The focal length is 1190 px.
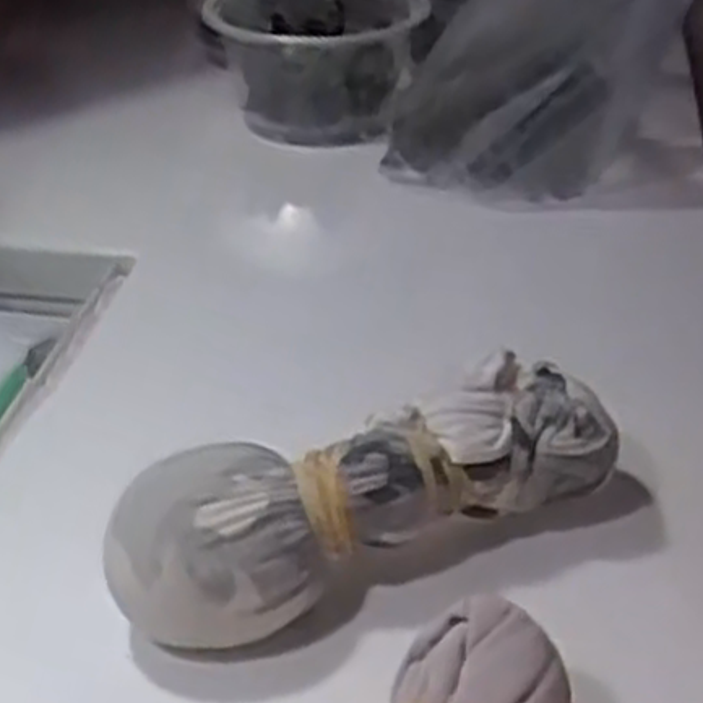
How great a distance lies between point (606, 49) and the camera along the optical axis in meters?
0.529

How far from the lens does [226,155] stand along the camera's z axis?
63.9 centimetres

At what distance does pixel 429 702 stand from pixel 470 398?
0.347 feet

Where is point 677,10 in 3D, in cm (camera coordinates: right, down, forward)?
(13.3, -13.9, 51.0)

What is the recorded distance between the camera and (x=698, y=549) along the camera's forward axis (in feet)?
1.222

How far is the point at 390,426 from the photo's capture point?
13.67 inches

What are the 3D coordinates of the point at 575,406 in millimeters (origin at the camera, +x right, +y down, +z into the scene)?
(67, 17, 362)

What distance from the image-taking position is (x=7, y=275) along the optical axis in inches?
21.03

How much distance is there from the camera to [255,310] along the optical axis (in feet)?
2.127

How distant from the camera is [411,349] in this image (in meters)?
0.675

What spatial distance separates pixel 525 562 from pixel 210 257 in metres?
0.313

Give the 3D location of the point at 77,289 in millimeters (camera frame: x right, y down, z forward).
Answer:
(-123, -28, 526)

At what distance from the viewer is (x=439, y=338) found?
66.7cm

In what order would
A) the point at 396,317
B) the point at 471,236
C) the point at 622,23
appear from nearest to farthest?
the point at 622,23
the point at 471,236
the point at 396,317

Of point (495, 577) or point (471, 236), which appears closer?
point (495, 577)

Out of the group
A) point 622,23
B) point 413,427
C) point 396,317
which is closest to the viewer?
point 413,427

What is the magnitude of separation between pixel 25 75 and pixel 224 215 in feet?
0.601

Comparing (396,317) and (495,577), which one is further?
(396,317)

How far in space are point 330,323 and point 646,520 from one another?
0.986 feet

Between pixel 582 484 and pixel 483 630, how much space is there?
93 millimetres

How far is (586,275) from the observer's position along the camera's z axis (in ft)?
2.027

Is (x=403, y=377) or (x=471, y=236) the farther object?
(x=403, y=377)

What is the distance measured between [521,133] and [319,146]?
122 mm
